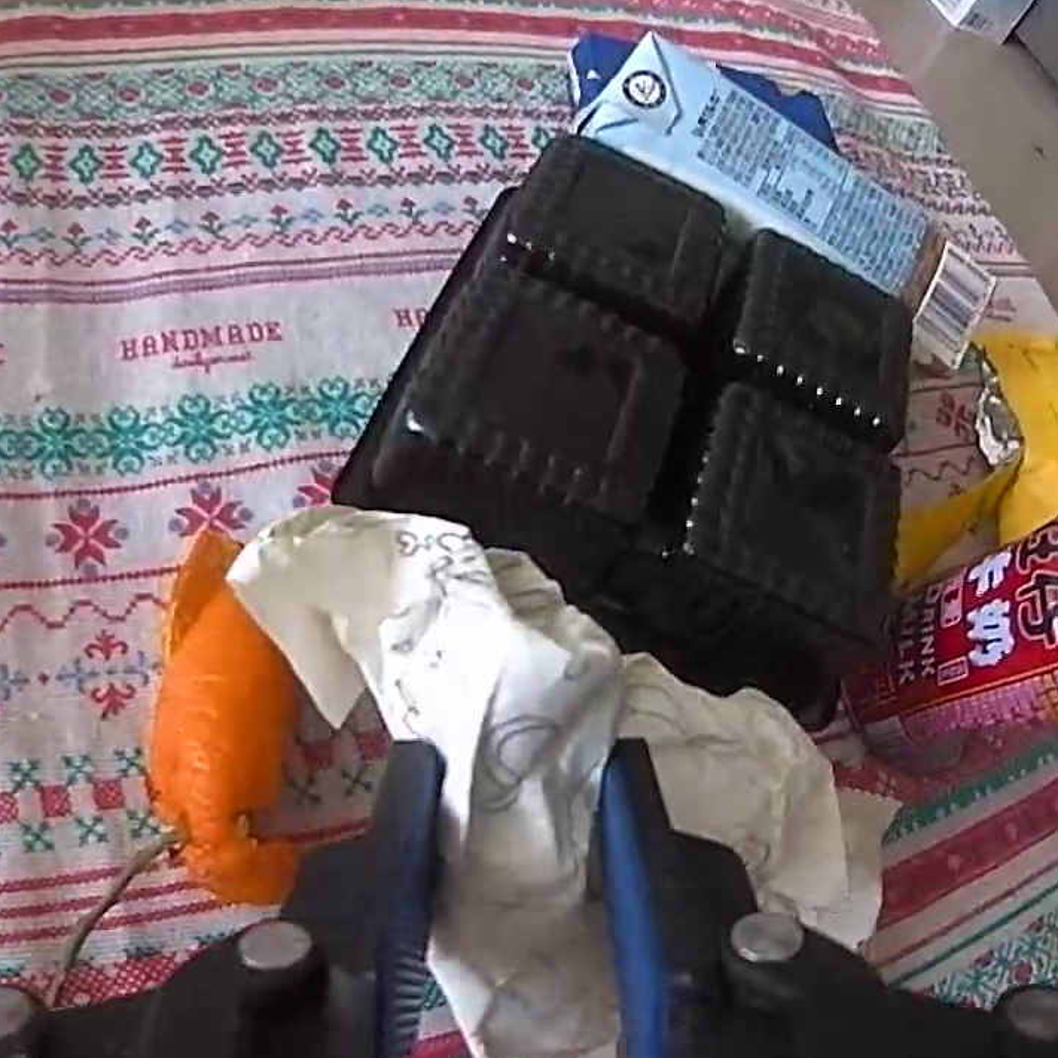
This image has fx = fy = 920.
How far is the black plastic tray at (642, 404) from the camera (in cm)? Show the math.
Physical size ≈ 10.0 cm
Edges: (433, 304), (893, 535)
Size in the image = sqrt((893 - 433)^2 + (535 - 304)^2) = 515 px
Distance = focal length * physical size / size in the image = 920 * 10.0 / 515 = 17.9 cm
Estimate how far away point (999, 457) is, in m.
0.254
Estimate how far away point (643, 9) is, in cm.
32.4
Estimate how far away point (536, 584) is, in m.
0.131
